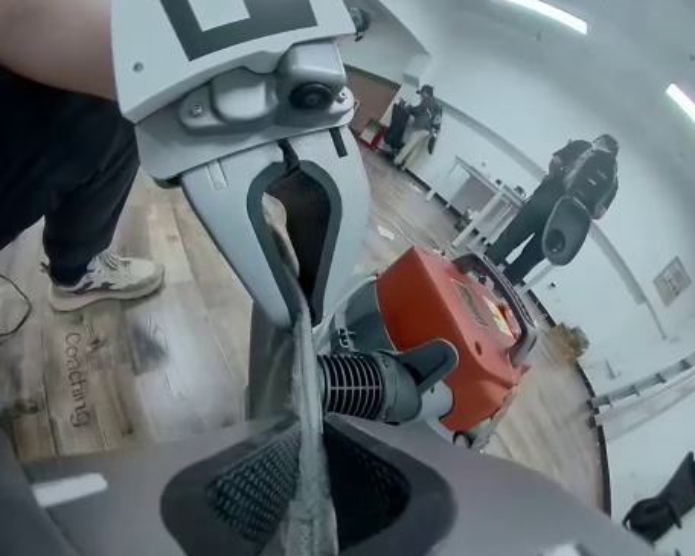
Is the surface at (480, 375) farther from the camera than the surface at (191, 345)? -> no
The surface at (345, 343) and the surface at (336, 133): which of them is farther from the lens? -> surface at (345, 343)
Of the surface at (304, 236) and the surface at (445, 285), which has the smaller depth? -> surface at (304, 236)
How far away does the surface at (235, 390) sit from the point where this was shot? Answer in cm. Roughly is fine. Digits only. -> 42
Work out how far the surface at (235, 390) is from the surface at (336, 133). Answer in cm. Roughly is fine. Digits only. -> 49
